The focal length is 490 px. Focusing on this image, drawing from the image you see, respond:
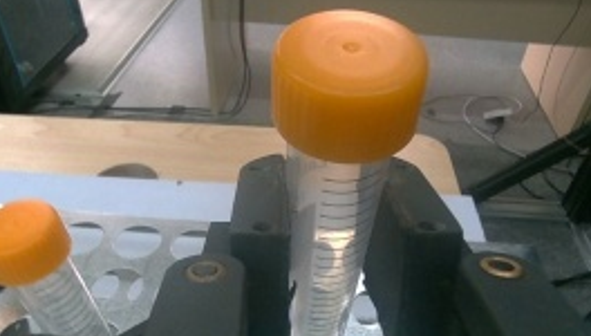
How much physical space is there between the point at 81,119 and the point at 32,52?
1.384 metres

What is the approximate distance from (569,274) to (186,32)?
178.5cm

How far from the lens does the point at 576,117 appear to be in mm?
1565

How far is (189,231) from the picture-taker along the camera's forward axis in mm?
196

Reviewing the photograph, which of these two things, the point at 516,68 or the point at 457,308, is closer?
the point at 457,308

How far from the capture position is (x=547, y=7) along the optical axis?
4.248 feet

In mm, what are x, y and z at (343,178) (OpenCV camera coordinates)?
(7, 1, 67)

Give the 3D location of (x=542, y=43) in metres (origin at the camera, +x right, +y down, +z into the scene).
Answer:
(0.672, -0.336, 1.349)

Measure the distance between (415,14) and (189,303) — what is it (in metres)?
1.423

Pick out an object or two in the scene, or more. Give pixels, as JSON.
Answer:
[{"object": "metal rack", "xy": [108, 258]}]

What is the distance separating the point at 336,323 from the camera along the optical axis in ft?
0.314

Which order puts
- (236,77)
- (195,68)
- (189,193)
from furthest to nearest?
(195,68) > (236,77) > (189,193)

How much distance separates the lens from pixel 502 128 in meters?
1.701

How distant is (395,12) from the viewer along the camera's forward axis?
54.21 inches

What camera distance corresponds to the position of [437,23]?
1378mm

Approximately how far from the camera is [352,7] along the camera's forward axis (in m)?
1.388

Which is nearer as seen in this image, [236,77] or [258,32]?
[236,77]

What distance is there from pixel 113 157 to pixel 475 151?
141.0 centimetres
